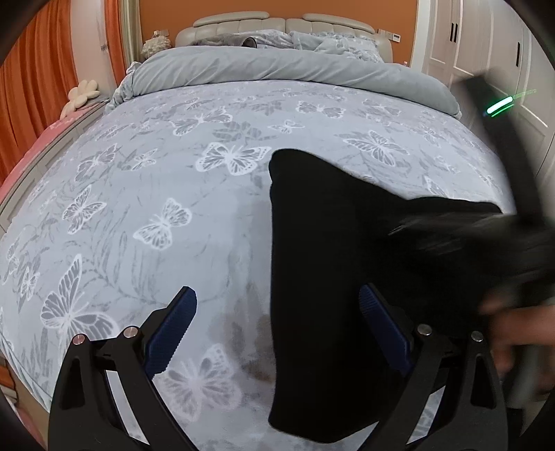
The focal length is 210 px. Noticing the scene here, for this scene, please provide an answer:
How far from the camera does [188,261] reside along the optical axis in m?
0.20

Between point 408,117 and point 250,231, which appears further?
point 408,117

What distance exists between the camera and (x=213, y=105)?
511 millimetres

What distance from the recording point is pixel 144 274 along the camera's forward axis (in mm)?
185

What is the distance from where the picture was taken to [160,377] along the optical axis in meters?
0.12

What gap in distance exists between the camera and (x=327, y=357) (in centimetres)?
11.0

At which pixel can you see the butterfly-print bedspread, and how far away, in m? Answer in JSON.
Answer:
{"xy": [156, 207], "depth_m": 0.247}

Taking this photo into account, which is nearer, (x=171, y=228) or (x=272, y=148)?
(x=171, y=228)

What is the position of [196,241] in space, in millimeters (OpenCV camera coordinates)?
(-84, 17, 214)

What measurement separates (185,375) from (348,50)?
1.53 meters

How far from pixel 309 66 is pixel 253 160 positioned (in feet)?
2.31

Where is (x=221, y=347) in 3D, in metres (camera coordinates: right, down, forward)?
(-0.043, 0.096, 0.145)

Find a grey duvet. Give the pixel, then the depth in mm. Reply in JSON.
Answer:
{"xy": [277, 69], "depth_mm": 716}

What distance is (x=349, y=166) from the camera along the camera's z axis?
304 mm

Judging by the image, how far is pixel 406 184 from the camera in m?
0.28

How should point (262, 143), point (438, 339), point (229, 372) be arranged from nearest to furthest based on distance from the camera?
point (438, 339)
point (229, 372)
point (262, 143)

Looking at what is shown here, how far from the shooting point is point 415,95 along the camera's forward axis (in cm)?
68.0

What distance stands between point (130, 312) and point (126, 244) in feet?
0.29

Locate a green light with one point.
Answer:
[500,103]

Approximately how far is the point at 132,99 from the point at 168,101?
40.0 cm

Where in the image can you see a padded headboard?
(277, 20)
